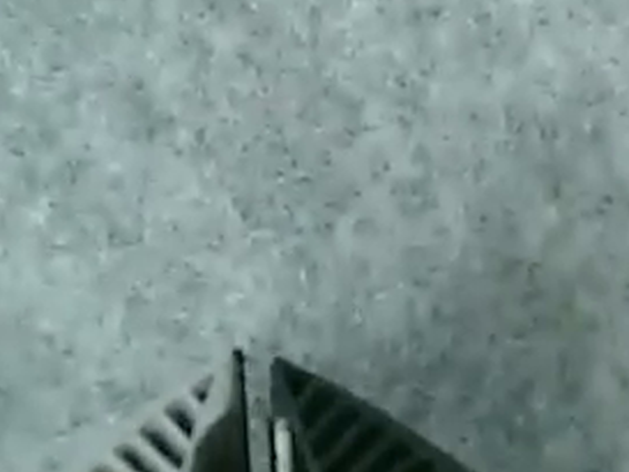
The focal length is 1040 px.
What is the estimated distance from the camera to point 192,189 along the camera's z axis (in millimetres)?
145

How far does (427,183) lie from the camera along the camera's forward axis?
151 mm

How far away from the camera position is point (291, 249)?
0.147 meters

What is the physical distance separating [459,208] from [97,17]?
57 mm

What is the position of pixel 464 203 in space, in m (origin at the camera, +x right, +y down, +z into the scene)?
(0.022, -0.005, 0.152)

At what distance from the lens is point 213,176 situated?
145 mm

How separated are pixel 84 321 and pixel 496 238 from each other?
6.0 cm

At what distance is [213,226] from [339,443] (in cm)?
4.3

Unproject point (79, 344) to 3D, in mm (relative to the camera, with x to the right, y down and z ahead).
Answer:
(-32, 15, 141)

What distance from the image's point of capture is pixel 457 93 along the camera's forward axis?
153 millimetres

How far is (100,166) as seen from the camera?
0.142 m

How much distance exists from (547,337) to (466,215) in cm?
2.2

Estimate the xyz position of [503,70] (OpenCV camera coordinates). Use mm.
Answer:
(28, -25, 154)

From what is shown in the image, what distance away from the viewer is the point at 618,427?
156 millimetres

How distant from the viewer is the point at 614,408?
0.510 ft

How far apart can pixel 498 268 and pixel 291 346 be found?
33 mm

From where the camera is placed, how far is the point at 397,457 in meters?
0.111

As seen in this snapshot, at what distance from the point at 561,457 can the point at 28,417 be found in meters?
0.077
